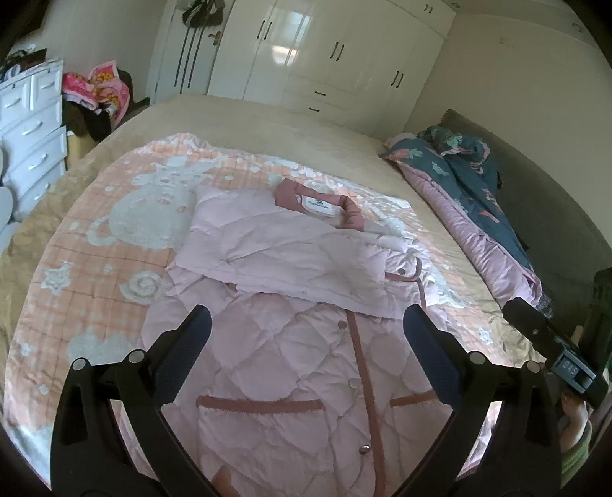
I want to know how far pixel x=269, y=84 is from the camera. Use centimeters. around 207.2cm
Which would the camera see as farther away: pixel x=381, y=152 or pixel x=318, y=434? pixel x=381, y=152
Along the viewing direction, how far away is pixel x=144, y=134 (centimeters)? around 62.1cm
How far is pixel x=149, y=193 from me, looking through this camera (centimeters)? around 42.8cm
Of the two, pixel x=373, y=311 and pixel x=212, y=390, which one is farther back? pixel x=373, y=311
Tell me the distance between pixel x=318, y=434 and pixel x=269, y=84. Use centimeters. around 269.7cm
